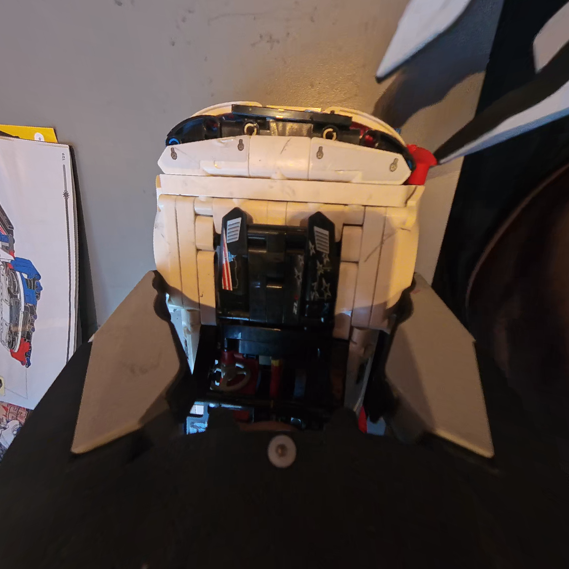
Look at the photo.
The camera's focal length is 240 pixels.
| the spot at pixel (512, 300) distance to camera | 8 in |
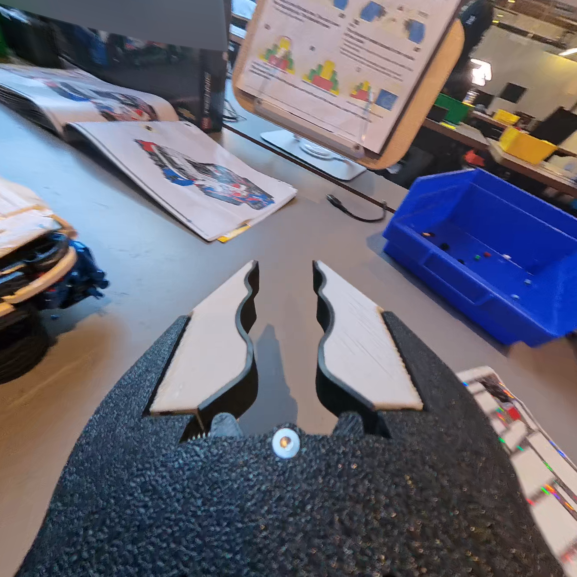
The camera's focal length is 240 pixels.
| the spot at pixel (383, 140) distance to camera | 16 in |
